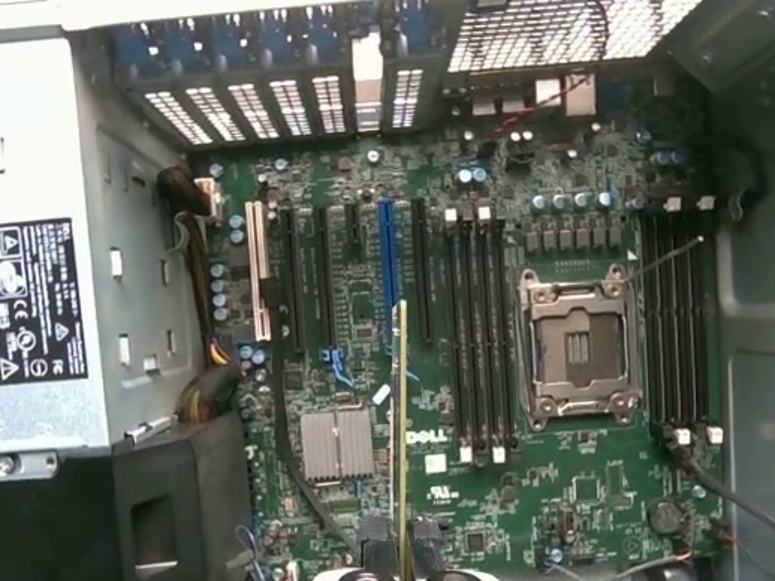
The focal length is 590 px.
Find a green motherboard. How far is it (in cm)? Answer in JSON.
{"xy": [534, 237], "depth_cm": 36.7}
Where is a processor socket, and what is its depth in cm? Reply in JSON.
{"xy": [578, 328], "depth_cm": 37.2}
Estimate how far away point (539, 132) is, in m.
0.369
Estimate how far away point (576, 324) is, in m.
0.371
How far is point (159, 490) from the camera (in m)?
0.252
